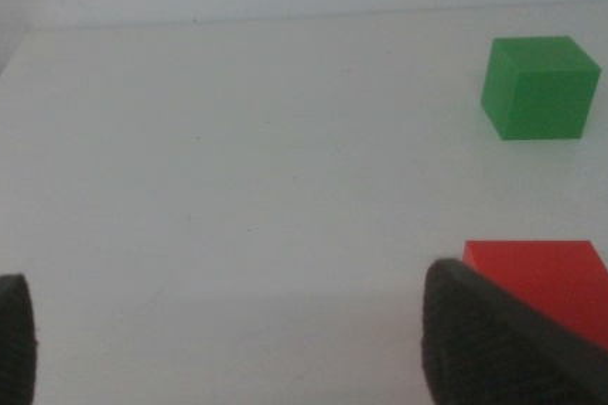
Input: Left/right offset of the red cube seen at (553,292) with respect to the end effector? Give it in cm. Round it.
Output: 13 to the right
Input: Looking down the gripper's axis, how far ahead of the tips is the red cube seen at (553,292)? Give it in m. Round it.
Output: 0.12
